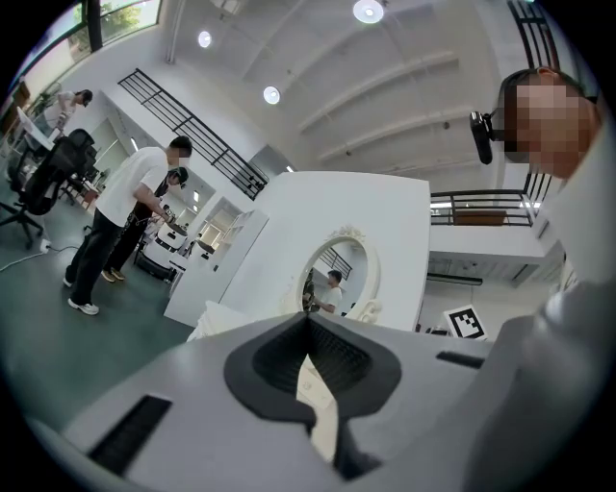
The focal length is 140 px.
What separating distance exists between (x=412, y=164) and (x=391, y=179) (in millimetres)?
4898

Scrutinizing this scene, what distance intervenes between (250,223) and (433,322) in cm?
380.1

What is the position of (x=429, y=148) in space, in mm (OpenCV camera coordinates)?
(3936, -3056, 3317)

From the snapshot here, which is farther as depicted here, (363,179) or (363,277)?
(363,179)

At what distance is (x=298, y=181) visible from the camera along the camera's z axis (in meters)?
2.450

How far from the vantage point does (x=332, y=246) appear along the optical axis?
102.7 centimetres

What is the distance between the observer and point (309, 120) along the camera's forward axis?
420.3 cm

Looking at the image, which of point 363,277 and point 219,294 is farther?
point 219,294

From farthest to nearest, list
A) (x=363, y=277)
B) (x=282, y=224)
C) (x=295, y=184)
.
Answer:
(x=295, y=184) > (x=282, y=224) > (x=363, y=277)

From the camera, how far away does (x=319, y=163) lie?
228.94 inches

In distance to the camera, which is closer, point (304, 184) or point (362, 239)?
point (362, 239)

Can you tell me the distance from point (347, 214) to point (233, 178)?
399.0 centimetres

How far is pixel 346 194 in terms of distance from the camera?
4.291 ft

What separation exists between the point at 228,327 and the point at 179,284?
54.42 inches

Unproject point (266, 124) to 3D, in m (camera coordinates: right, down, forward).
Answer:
(-1.395, -4.094, 4.059)

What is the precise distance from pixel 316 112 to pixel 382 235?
17.707 ft

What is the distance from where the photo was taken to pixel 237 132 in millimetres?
3580

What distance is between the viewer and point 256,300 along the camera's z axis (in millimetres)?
1237

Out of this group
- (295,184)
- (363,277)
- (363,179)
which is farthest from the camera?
(295,184)

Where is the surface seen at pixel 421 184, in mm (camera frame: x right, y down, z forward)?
(793, -407, 816)

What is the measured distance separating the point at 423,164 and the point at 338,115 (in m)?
3.379

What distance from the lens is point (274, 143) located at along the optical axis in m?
4.408

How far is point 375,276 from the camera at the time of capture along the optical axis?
0.658 m
